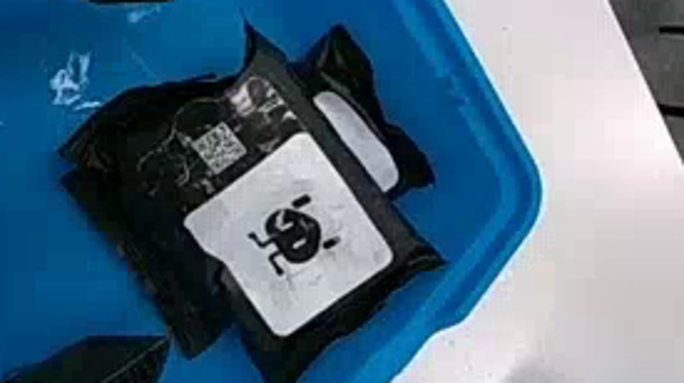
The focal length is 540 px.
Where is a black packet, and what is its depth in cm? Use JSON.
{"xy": [157, 167], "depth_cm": 19.1}
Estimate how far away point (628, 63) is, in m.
0.398
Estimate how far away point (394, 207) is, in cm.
22.0
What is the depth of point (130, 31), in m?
0.220
